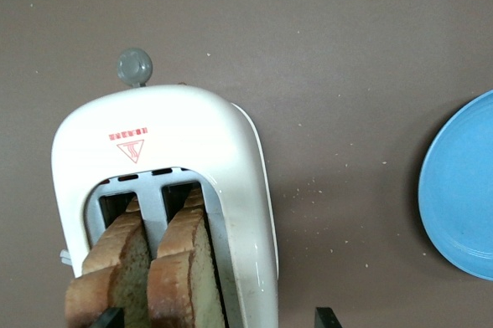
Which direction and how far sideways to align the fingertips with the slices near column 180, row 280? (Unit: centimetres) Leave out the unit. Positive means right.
-1.6
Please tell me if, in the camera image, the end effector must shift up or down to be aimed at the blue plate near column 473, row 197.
up
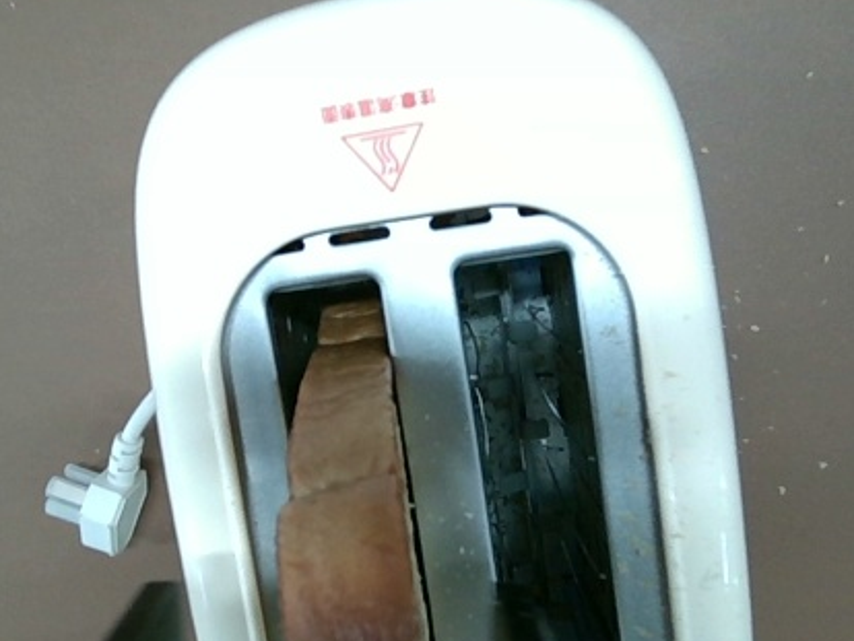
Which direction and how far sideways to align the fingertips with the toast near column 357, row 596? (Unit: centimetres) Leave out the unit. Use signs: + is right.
+0.6
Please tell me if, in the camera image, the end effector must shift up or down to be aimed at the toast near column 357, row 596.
up
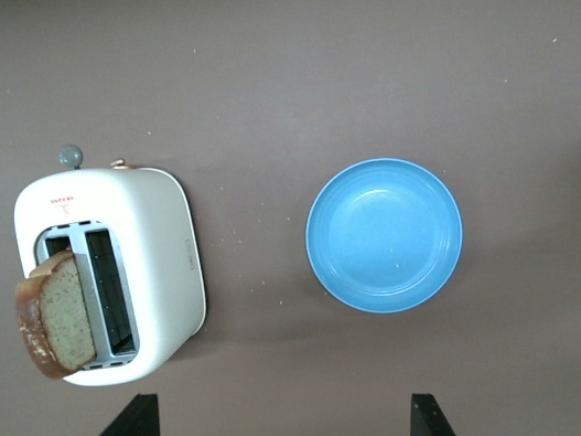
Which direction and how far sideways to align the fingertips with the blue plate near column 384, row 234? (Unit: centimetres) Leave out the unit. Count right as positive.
+10.2
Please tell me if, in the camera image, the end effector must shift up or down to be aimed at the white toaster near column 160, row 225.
up
